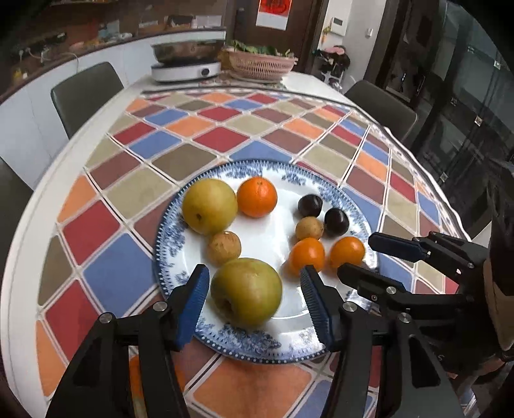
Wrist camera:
In this image, is the small orange located at (256, 193) narrower than 22 millimetres? Yes or no?
no

Please determine how far apart the small brown fruit located at (309, 227) and the small orange located at (256, 193) are. A rough figure will do. Don't use digits.
fifty-seven millimetres

the plate located at (288, 338) or the small brown fruit located at (309, 227) nearer to camera
the plate

